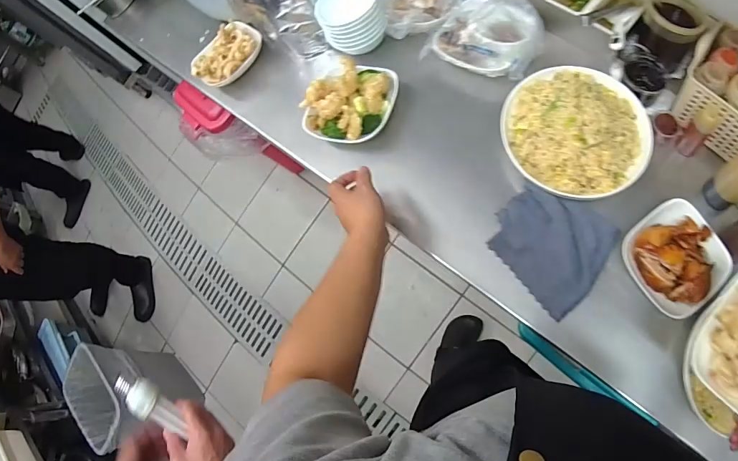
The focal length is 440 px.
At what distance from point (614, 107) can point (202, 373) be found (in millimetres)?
1716

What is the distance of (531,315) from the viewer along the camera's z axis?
594 mm

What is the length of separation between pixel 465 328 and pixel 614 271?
792 millimetres

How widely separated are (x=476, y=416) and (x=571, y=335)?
40.2cm

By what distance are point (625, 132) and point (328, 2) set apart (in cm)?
55.0

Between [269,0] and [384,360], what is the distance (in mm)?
1150

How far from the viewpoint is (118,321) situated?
1904 millimetres

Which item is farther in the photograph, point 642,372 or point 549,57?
point 549,57

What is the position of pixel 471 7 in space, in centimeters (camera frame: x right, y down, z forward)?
(15.8, -39.9, 69.1)

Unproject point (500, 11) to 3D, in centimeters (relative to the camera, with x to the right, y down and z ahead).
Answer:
(20.2, -38.1, 66.2)

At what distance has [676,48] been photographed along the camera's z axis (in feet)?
1.900

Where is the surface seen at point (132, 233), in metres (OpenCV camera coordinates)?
(-1.194, -0.026, 1.982)

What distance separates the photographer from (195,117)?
1257 millimetres

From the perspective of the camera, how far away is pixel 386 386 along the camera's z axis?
141.7 centimetres

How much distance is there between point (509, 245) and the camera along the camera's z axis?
61.9 cm

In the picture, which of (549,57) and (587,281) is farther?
(549,57)

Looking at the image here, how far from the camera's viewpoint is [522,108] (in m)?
0.645

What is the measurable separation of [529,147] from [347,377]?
1.390ft

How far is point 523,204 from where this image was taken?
2.036ft

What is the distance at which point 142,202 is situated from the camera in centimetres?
203.2
